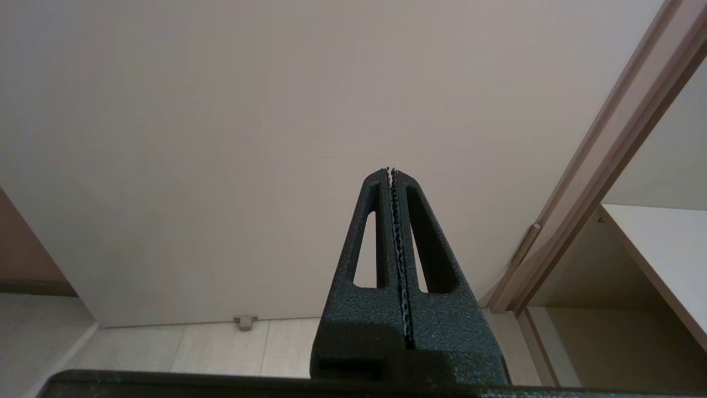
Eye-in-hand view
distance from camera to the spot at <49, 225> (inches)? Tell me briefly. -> Estimated at 24.4 inches.
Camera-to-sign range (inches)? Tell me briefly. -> No sign in view, so I can't say.
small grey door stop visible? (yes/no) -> Yes.
